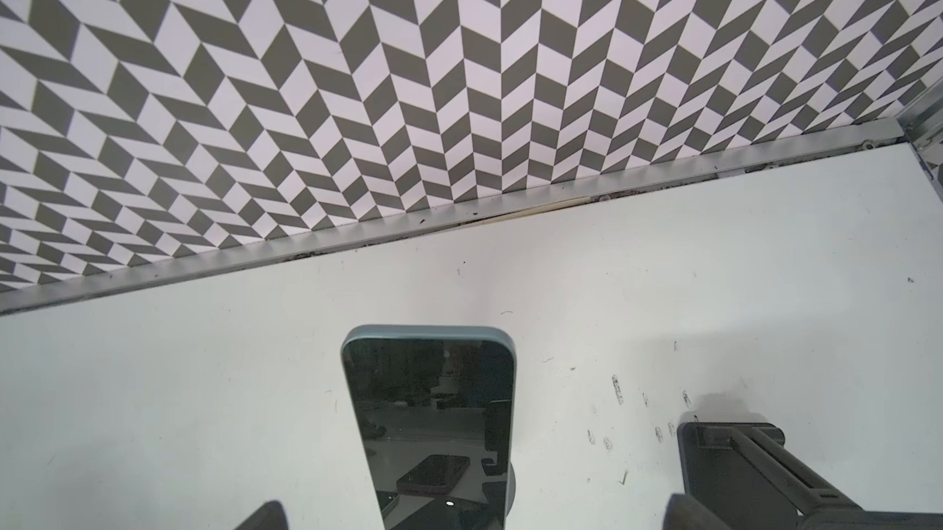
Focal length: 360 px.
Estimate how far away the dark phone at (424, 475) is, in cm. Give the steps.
Actual size ≈ 3.0 cm
Edges: (404, 475), (462, 475)
Size in the image = 462 − 404 = 58 px
Distance = focal length × actual size ÷ size in the image = 360 × 3.0 ÷ 58 = 18.6 cm
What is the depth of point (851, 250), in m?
0.31
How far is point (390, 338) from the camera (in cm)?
14.3
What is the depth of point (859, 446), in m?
0.27
